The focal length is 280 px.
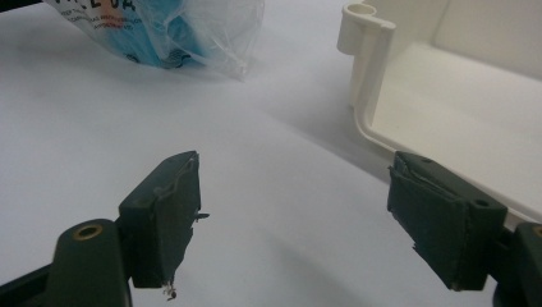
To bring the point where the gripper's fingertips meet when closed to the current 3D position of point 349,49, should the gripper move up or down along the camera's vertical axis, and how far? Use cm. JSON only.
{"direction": "up", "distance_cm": 6.9}

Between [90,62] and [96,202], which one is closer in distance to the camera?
[96,202]

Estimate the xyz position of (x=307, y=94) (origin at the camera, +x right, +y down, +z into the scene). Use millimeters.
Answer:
(32, -51, 240)

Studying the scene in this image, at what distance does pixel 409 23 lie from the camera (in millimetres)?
252

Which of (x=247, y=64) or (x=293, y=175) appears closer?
(x=293, y=175)

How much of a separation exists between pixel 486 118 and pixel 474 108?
0.013 m

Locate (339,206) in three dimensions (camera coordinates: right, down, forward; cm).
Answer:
(4.1, 3.2, 16.6)

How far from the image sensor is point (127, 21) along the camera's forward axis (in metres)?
0.233

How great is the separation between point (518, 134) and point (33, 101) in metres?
0.382

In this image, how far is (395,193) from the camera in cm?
9.1

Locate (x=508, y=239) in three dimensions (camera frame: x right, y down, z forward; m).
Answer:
(0.056, 0.021, 0.066)

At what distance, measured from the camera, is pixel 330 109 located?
22.6 centimetres

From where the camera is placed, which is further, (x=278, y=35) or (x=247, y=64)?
(x=278, y=35)

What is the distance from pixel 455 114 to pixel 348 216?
0.136 m

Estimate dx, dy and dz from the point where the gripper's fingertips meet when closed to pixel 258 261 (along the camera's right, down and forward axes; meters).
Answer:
(-0.015, 0.050, 0.032)

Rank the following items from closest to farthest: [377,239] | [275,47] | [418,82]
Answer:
[377,239] → [418,82] → [275,47]

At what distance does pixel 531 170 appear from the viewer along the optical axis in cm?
18.4

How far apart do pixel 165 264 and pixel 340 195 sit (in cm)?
12.5

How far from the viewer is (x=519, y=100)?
23.2 centimetres

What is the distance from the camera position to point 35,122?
0.212m

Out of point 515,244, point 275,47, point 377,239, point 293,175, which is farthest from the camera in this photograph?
point 275,47

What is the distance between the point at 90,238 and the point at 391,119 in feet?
0.686

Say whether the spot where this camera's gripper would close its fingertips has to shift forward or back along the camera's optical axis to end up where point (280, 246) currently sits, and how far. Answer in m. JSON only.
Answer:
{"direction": "forward", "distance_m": 0.037}

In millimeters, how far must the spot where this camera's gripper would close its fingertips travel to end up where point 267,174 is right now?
70

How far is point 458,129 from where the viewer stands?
0.209 meters

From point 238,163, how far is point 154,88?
0.115 metres

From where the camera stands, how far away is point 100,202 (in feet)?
0.544
